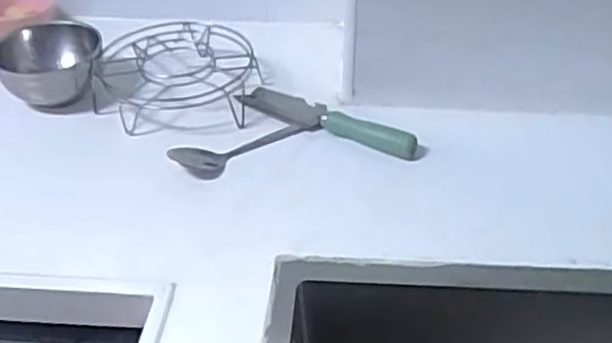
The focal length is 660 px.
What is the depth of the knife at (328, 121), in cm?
67.7
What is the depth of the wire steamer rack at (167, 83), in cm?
71.8
